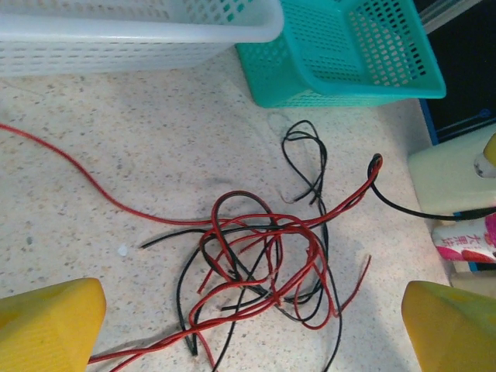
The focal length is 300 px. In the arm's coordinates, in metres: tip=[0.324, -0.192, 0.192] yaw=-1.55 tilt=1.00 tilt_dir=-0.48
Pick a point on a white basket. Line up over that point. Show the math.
White basket: pixel (49, 36)
Going straight down, the gripper lands at: (114, 295)
Gap right in the picture ≈ -0.074 m
Gap up in the picture ≈ 0.123 m
Picture right, in the arm's axes = (cos(yaw), sin(yaw)) = (cos(-1.55), sin(-1.55)) = (0.021, -1.000)
Picture up, in the arm's axes = (-sin(yaw), cos(yaw)) = (1.000, 0.021)
Move = gap right · picture right + gap up · picture up = -0.074 · (0.021, -1.000) + 0.123 · (1.000, 0.021) = (0.121, 0.077) m
Target = tip + move = (0.324, -0.192) + (0.121, 0.077) = (0.445, -0.115) m
Length of the move = √(0.121² + 0.077²) = 0.143 m
Lined up before moving (within 0.02 m)? 0.143 ≥ 0.02, so no
